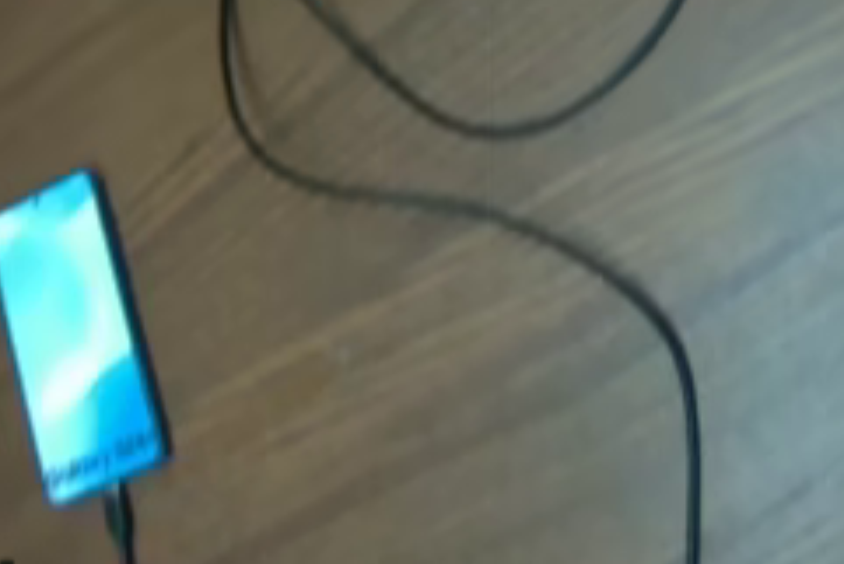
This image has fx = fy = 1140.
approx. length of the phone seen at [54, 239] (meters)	0.157
